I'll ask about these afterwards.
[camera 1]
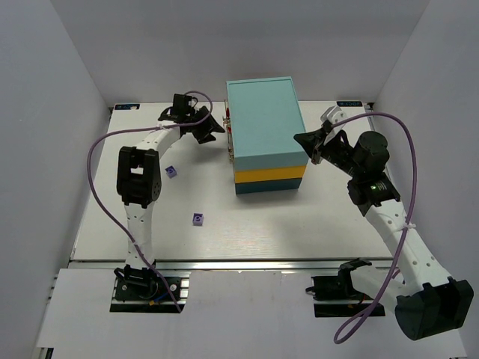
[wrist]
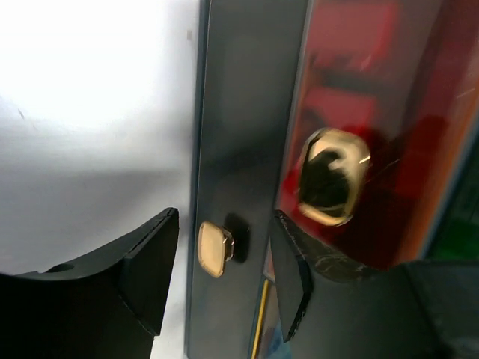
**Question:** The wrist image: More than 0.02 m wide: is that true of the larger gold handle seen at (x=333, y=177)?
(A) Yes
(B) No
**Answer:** (A)

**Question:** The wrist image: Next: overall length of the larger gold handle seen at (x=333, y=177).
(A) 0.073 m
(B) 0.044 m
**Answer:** (B)

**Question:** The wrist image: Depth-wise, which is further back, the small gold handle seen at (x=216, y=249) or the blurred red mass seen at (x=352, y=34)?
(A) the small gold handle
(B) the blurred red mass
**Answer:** (A)

